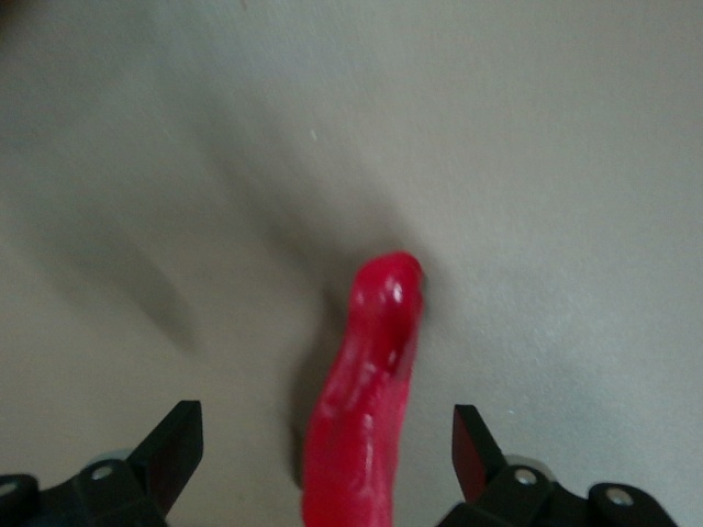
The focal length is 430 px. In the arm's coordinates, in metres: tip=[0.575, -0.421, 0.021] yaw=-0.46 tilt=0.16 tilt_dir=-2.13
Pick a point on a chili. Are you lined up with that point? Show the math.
Chili: at (368, 405)
Where the gripper would land: (328, 429)
Offset right in the picture ≈ 0.015 m
Offset up in the picture ≈ 0.014 m
Picture right, in the arm's axes = (cos(yaw), sin(yaw)) = (cos(-0.46), sin(-0.46)) = (0.896, -0.444)
Picture up, in the arm's axes = (-sin(yaw), cos(yaw)) = (0.444, 0.896)
Move = offset right × picture right + offset up × picture up = 0.015 × (0.896, -0.444) + 0.014 × (0.444, 0.896) = (0.020, 0.006) m
Target = tip + move = (0.575, -0.421) + (0.020, 0.006) = (0.595, -0.415) m
Distance to move = √(0.020² + 0.006²) = 0.021 m
Lined up (within 0.02 m)? 0.021 ≥ 0.02, so no
